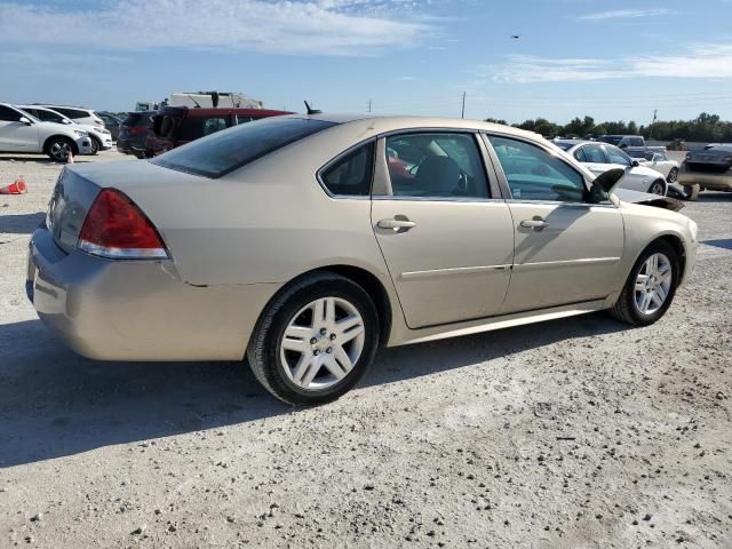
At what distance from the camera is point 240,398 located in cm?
358

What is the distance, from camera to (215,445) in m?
3.07

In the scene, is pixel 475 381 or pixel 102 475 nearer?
pixel 102 475

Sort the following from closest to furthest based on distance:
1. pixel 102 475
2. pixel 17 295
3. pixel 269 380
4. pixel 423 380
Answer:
pixel 102 475 → pixel 269 380 → pixel 423 380 → pixel 17 295

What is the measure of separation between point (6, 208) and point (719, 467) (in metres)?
9.23

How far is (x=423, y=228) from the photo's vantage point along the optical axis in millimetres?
3637

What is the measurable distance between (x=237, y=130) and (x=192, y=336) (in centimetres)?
163

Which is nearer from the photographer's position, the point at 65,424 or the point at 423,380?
the point at 65,424

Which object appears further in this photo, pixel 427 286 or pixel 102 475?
pixel 427 286

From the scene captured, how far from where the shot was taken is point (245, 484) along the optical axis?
2.77 metres

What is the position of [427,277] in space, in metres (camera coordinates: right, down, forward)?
(0.35, 0.02, 3.68)

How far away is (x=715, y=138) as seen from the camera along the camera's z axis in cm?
6725

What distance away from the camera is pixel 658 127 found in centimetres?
7662

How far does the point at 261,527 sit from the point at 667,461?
1993 mm

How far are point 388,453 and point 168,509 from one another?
104 cm

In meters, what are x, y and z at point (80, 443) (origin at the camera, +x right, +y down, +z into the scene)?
(-1.34, 0.79, 3.01)

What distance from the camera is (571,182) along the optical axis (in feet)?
14.9

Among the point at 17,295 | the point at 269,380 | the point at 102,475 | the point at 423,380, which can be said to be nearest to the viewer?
the point at 102,475

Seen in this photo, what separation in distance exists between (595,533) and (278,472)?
1350mm

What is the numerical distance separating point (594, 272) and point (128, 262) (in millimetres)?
3174

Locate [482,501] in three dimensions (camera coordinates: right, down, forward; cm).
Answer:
(49, 97, 274)

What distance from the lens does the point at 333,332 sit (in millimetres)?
3434

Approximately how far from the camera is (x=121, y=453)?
116 inches
